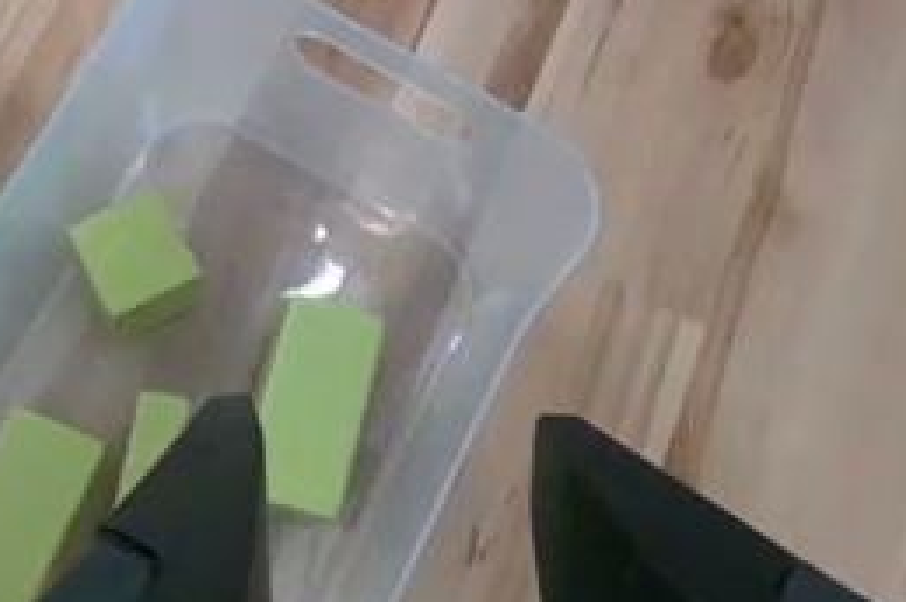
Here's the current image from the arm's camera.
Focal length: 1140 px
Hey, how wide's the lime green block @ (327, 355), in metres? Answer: 0.030 metres
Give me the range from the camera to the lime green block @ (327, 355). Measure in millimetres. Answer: 333 millimetres
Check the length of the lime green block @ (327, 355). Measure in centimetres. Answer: 6.1 centimetres
